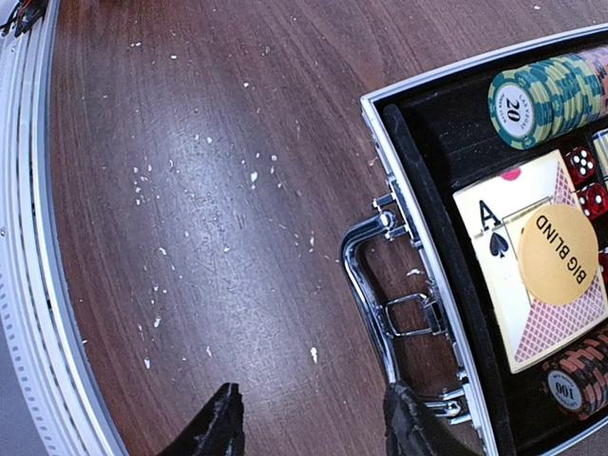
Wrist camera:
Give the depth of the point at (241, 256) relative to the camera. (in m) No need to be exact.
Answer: About 0.18 m
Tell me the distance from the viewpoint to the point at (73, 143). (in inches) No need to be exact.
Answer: About 9 in
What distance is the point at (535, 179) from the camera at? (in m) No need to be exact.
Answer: About 0.12 m
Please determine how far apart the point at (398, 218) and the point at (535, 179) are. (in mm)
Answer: About 71 mm
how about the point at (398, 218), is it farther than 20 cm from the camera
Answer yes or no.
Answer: No
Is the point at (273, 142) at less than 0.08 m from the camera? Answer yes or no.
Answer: No
